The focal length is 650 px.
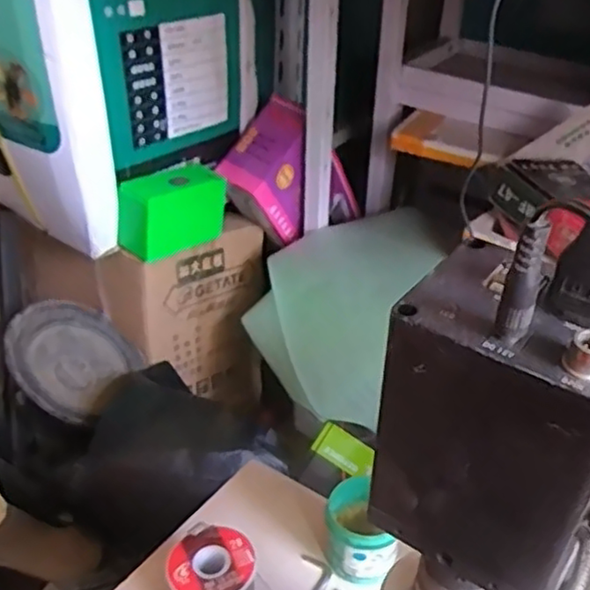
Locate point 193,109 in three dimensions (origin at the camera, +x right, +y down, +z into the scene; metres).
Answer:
(-0.140, -0.255, 0.981)

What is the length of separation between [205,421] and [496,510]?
73.5 cm

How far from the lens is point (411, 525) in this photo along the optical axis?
0.210m

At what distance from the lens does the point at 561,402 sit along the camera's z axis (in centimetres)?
15.1

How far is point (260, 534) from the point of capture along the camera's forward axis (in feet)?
1.836

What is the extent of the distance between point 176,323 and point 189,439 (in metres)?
0.247

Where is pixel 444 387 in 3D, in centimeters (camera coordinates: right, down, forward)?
(4.0, 2.5, 17.2)

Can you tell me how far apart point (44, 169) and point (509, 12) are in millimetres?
836

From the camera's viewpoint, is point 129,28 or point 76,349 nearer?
point 129,28

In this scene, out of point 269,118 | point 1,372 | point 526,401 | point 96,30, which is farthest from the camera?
point 269,118

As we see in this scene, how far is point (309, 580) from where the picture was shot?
0.507 m

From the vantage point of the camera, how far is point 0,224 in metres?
1.138

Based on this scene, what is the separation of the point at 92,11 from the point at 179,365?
0.511m

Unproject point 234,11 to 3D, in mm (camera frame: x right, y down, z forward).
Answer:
(-78, -378, 963)

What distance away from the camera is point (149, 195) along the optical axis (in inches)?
37.48

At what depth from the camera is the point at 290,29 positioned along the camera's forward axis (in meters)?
1.093

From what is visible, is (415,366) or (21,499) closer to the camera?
(415,366)

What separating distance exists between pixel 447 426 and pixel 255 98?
0.963m

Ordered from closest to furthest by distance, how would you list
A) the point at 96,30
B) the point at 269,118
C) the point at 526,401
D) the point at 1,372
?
the point at 526,401, the point at 96,30, the point at 1,372, the point at 269,118

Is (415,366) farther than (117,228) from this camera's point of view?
No

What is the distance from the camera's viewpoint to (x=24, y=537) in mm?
871

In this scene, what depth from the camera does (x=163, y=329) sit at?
1039mm

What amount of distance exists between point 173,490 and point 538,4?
1.029 metres
